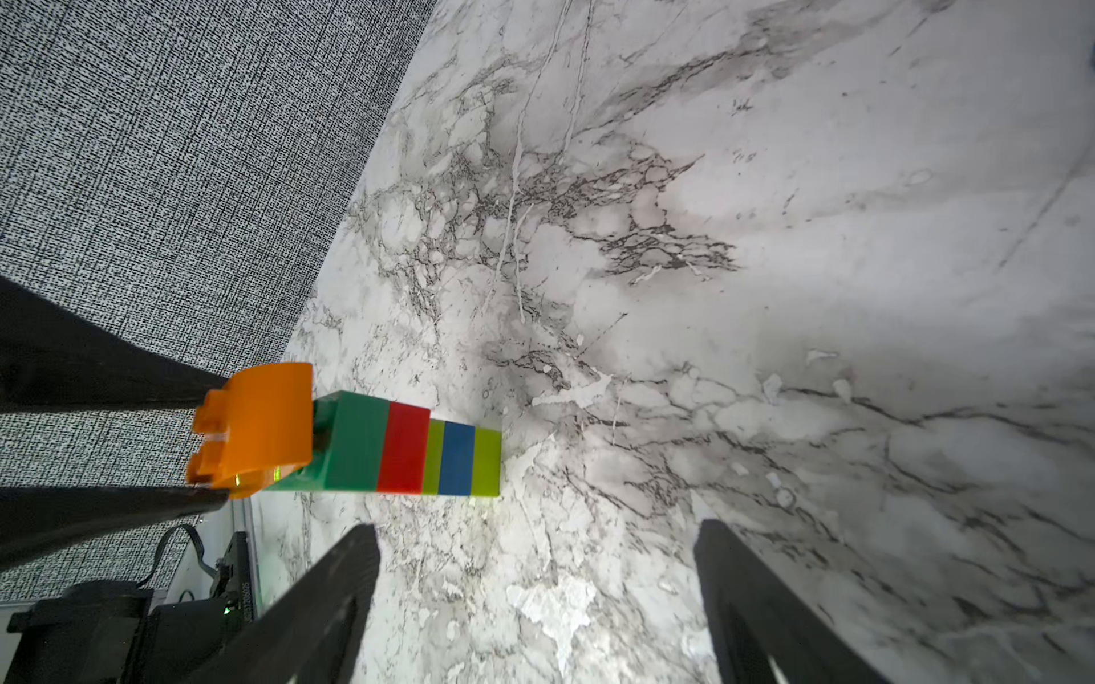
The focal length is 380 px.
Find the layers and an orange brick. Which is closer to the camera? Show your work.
Layers: pixel (409, 447), depth ≈ 15.2 cm
Orange brick: pixel (255, 428), depth ≈ 11.8 cm
Compare the depths: 11.8 < 15.2
Answer: orange brick
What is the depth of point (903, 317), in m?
0.11
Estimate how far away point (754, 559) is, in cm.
7.8
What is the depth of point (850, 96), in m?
0.14
